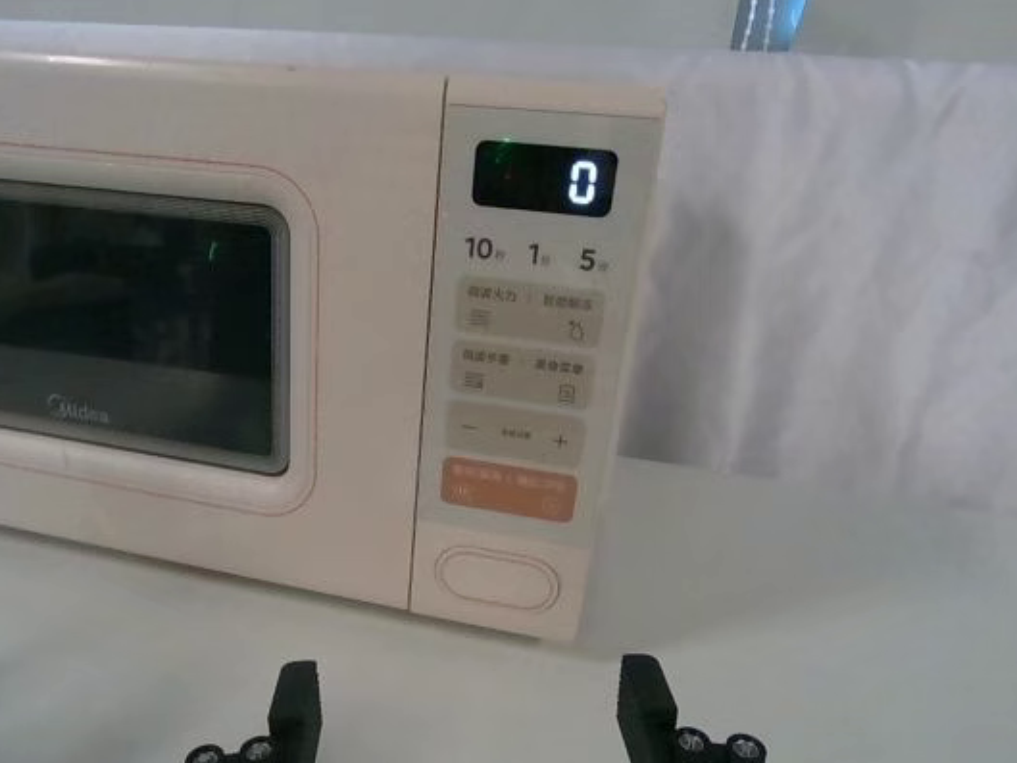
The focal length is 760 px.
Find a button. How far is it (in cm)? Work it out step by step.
Pixel: (508, 579)
Endpoints: (436, 566), (557, 588)
Size in the image = √((557 − 436)² + (588 − 566)²) = 123 px
Actual size ≈ 5.7 cm
Distance from the camera = focal length × actual size / size in the image = 760 × 5.7 / 123 = 35.2 cm
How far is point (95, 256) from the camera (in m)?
0.34
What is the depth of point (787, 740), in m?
0.33
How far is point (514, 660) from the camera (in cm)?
36.3
